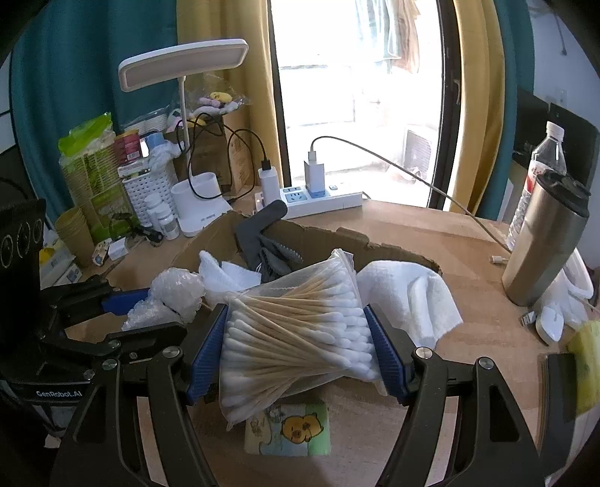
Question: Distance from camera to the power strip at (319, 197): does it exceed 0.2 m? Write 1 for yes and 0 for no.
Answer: 1

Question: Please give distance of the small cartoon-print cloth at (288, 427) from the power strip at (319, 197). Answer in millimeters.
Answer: Approx. 336 mm.

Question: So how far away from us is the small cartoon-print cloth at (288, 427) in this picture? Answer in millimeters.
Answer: Approx. 132 mm.

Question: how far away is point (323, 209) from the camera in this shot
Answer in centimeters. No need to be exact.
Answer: Approx. 39 cm.

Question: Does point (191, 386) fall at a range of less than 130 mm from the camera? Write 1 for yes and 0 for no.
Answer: 1

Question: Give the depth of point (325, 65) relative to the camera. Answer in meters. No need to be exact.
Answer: Approx. 1.39 m.

